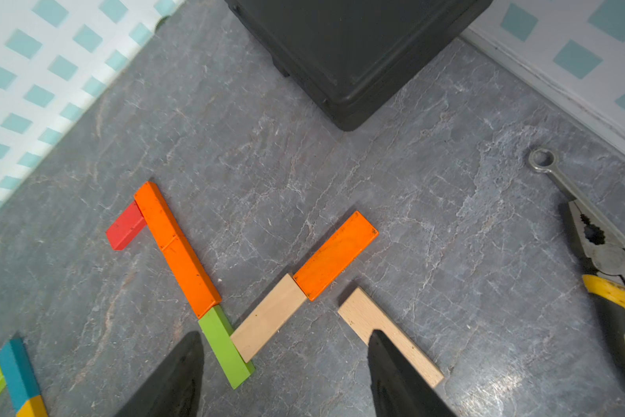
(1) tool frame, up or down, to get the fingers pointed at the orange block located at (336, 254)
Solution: Down.
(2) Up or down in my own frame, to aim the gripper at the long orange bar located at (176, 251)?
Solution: Down.
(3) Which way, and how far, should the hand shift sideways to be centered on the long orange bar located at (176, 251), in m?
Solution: Left by 0.135 metres.
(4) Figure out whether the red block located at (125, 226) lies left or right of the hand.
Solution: Left.
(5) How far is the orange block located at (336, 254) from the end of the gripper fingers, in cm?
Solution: 16.8 centimetres.
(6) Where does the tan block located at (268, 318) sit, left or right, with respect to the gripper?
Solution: Left.
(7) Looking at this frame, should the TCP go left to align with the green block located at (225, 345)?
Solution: Yes.
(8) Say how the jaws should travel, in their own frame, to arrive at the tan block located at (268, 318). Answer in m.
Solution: Left by 0.020 metres, down by 0.130 metres, forward by 0.127 metres.
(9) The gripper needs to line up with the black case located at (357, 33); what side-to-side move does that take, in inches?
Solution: Right by 2.4 inches.
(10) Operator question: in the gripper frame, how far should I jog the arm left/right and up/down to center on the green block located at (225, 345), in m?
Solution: Left by 0.066 metres, down by 0.164 metres.
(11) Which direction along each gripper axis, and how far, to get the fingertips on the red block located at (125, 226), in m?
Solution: Left by 0.218 metres, down by 0.098 metres, forward by 0.238 metres.
